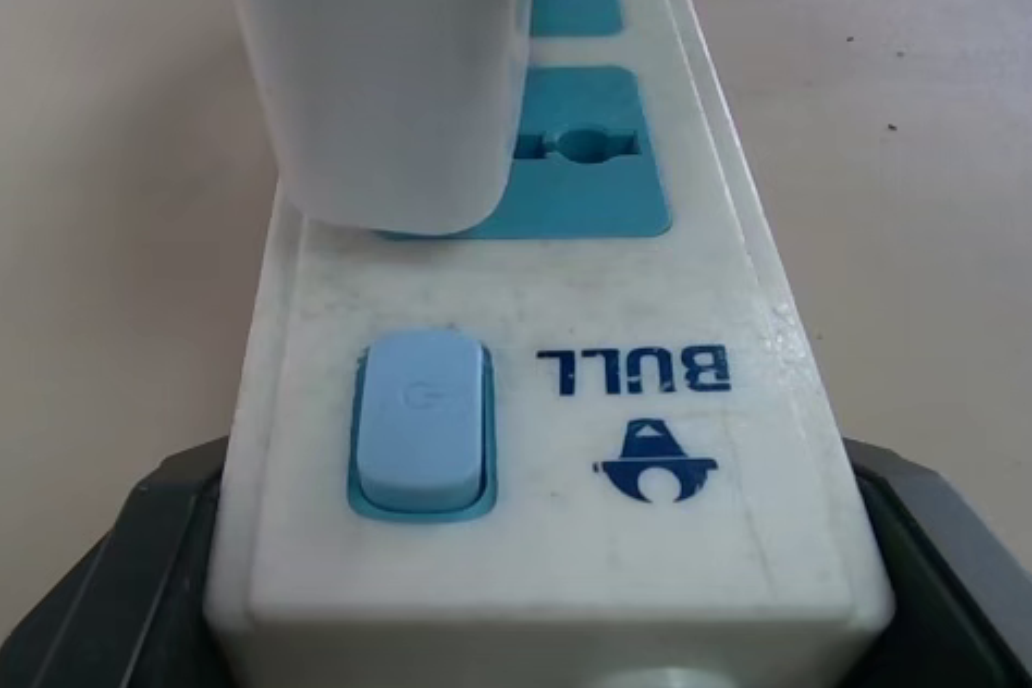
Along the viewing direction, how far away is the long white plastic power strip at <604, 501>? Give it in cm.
Around 7.5 centimeters.
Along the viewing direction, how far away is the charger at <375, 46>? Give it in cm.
Around 7.0 centimeters.
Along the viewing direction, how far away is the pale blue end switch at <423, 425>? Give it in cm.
Around 7.6 centimeters.
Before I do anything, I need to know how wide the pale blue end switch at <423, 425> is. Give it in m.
The pale blue end switch at <423, 425>: about 0.011 meters.
